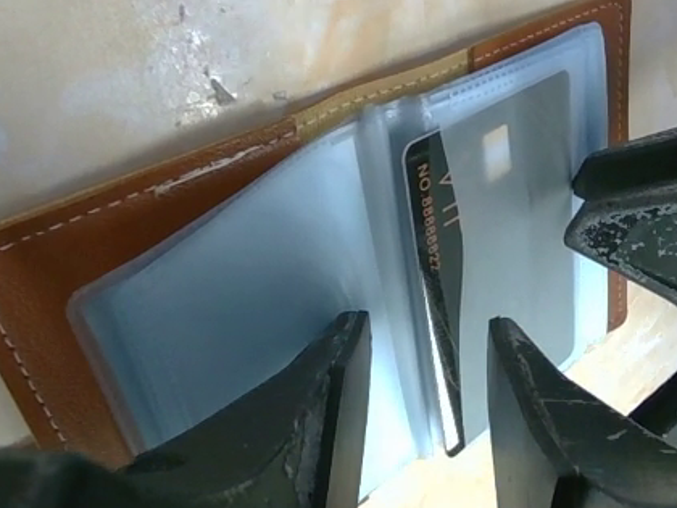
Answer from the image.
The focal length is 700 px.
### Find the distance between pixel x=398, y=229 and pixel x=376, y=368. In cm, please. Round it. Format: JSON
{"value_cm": 3}

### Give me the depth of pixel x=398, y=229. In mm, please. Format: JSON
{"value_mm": 147}

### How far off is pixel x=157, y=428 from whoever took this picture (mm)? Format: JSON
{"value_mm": 130}

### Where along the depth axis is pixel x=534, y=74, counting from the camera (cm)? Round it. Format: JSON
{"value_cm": 15}

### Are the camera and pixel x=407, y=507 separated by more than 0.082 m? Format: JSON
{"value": true}

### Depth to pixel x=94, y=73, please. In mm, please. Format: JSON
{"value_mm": 108}

